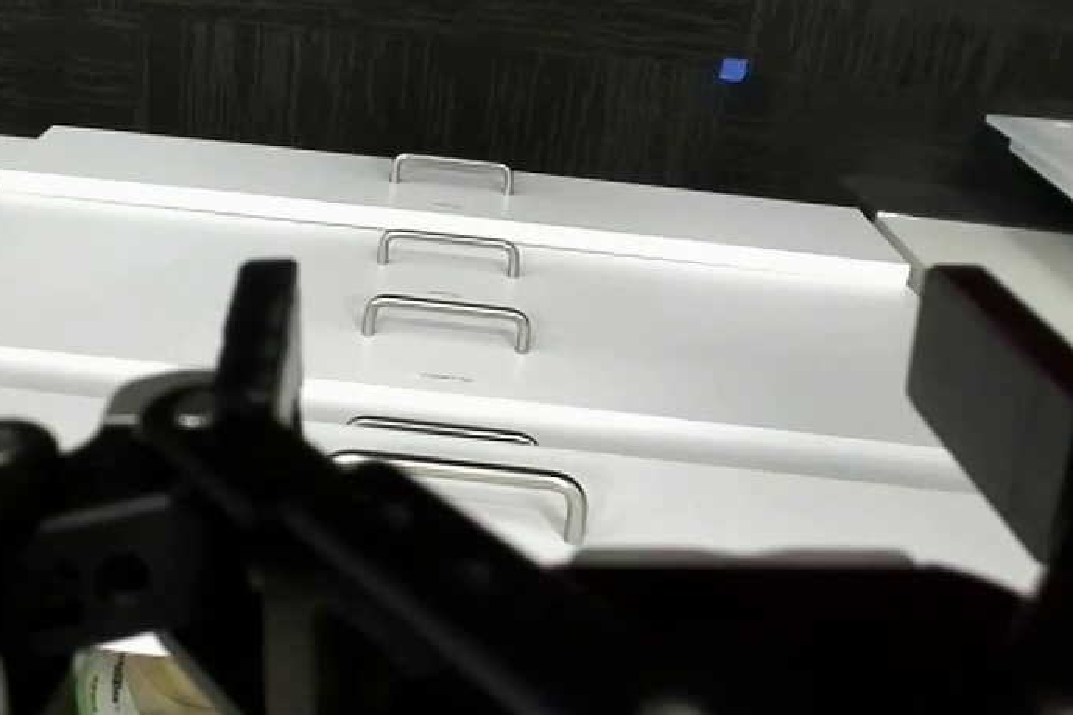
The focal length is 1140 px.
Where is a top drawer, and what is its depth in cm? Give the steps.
Location: (427, 193)
Edge pixels: (15, 153), (887, 245)
Apparent size = √((887 - 15)² + (245 - 153)²) = 877 px
Real size ≈ 77.6 cm
Distance from the camera = focal length · real size / apparent size = 1140 · 77.6 / 877 = 100.9 cm
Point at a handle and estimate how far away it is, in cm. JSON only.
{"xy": [552, 485], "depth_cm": 44.9}
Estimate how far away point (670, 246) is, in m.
0.95
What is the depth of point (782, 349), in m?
0.80
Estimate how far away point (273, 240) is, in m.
0.92
